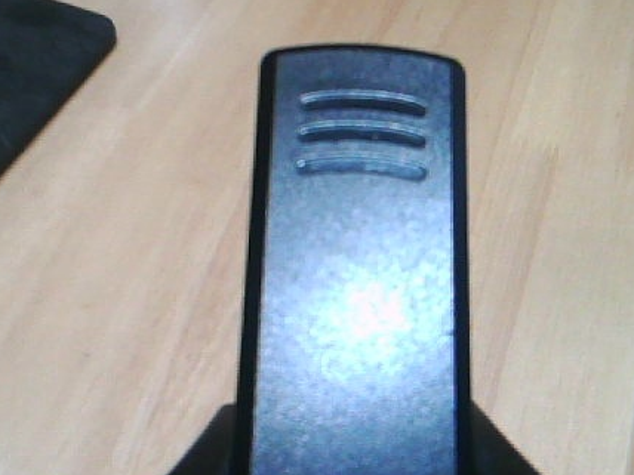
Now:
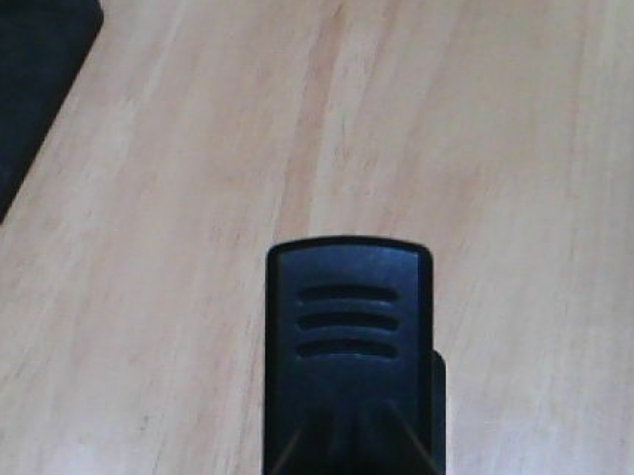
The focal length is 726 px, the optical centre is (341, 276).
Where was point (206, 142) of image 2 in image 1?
[183, 150]
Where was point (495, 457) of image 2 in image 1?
hidden
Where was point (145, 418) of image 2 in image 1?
[87, 354]
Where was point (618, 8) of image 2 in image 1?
[534, 104]
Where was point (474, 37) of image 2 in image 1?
hidden
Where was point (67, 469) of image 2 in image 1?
[9, 386]
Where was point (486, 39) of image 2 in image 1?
hidden
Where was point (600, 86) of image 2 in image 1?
[510, 157]
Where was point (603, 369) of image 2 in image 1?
[476, 365]
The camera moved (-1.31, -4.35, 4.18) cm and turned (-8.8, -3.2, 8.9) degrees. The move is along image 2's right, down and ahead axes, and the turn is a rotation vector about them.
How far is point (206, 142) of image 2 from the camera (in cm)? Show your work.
In image 1: (183, 150)
Lens distortion: small
Corrected for the turn = (183, 150) rotated by (8.8, 3.2, -8.9) degrees = (193, 58)
Parallax in y = 58 - 142 = -84 px
Pixels from centre = 58 - 276 = -218 px
Depth = (focal length × move down - pixels from centre × move ahead) / parallax = (726 × (-4.35) - (-218) × 4.18) / (-84) = (-3158.1 - (-911.24)) / (-84) = -2246.86 / (-84) = 26.7 cm
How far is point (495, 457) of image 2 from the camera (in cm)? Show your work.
In image 1: hidden, so can't triangulate
Depth by eye ≈ 20.5 cm
